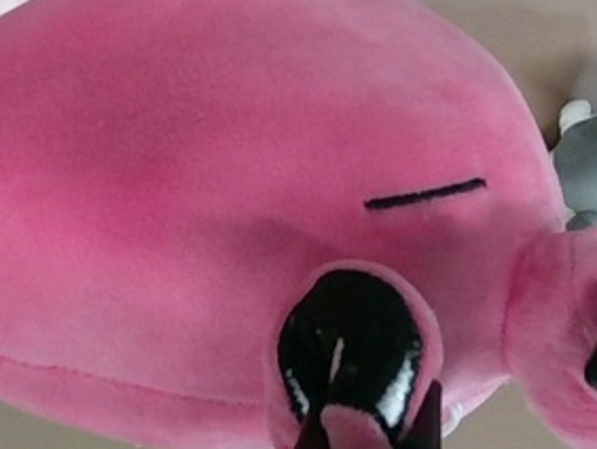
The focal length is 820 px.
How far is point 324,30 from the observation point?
19.2 cm

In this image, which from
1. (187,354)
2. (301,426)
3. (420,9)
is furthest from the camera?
(420,9)

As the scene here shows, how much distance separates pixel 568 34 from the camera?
795 mm

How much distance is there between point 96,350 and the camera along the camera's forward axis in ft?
0.606

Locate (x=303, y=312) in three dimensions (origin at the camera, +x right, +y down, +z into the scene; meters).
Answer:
(0.001, 0.016, 0.155)

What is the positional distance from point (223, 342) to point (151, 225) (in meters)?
0.029

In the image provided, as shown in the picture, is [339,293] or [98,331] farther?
[98,331]

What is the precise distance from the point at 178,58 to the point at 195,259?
45 mm

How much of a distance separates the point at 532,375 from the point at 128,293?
9.3 cm

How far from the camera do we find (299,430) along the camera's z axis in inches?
5.71

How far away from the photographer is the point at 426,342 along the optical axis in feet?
0.490

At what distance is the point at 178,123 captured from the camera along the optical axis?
0.182m

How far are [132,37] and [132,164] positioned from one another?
2.9 cm

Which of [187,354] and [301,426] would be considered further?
[187,354]

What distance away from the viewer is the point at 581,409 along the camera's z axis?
19.3 cm

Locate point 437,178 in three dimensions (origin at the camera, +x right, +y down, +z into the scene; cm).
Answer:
(3.1, -1.0, 18.3)

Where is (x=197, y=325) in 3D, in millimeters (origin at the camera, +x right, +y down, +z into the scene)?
(-20, 21, 181)

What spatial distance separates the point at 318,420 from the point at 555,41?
72.8 cm

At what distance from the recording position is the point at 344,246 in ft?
0.591

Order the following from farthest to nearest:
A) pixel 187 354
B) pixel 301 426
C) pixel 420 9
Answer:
pixel 420 9 → pixel 187 354 → pixel 301 426

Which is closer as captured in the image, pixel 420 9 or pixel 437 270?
pixel 437 270

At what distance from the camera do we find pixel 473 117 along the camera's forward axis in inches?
7.43
